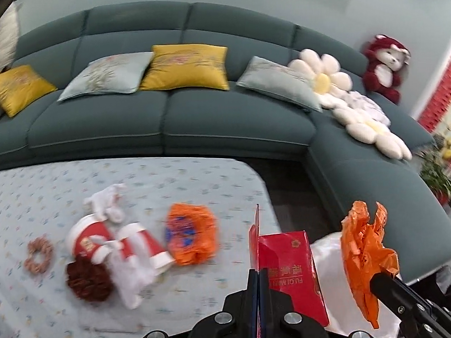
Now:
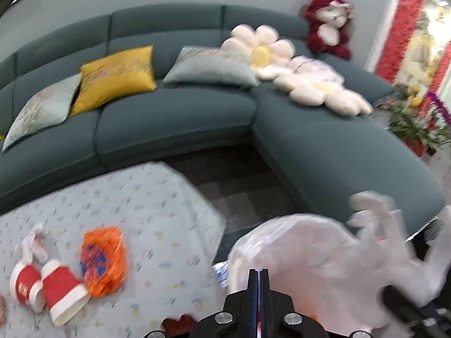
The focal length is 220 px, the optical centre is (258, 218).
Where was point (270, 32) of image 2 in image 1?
[334, 62]
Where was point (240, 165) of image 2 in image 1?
[285, 179]
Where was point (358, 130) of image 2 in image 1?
[398, 173]
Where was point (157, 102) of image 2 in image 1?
[228, 103]
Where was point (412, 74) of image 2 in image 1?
[450, 127]
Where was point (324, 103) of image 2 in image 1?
[375, 143]
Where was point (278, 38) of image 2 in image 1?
[339, 69]
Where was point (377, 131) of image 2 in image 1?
[413, 176]
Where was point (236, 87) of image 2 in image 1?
[299, 108]
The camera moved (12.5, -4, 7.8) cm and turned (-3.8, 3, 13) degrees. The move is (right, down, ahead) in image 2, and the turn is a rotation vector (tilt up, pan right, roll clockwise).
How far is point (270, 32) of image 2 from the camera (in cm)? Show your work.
Same point in image 1: (334, 62)
Lens distortion: too large to triangulate
Depth by eye ≈ 106.7 cm
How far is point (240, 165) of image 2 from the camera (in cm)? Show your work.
Same point in image 1: (285, 179)
Lens distortion: small
Without the rotation = (285, 179) rotated by (3.8, -3, -13) degrees = (263, 160)
Parallax in x = 263 - 240 = 23 px
Pixels from centre = 263 - 258 = 5 px
Depth = (focal length * move right - pixels from centre * move ahead) / parallax = (220 * 12.5 - 5 * 7.8) / 23 = (2750 - 39) / 23 = 2711 / 23 = 117.9 cm
